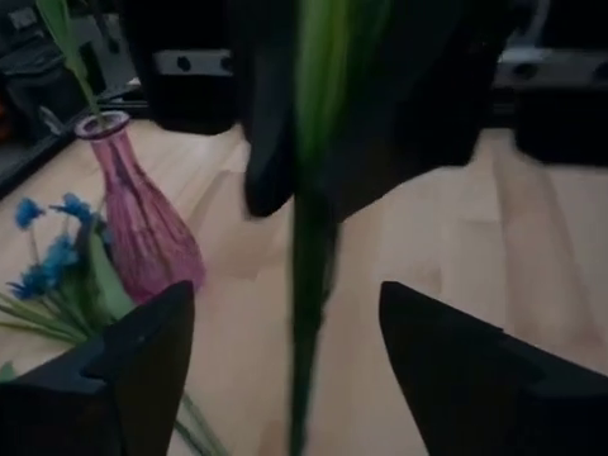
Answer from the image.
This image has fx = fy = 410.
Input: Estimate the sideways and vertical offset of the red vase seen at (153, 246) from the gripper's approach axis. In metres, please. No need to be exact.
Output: left 0.08 metres; down 0.06 metres
